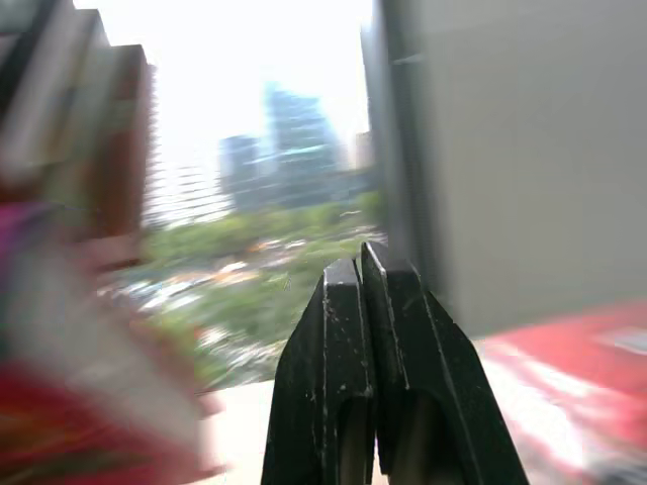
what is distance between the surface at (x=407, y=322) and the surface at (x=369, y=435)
~1.9 cm
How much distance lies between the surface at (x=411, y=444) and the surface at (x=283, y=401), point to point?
~2.1 cm
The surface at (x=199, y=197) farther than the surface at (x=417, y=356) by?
~85.7 cm
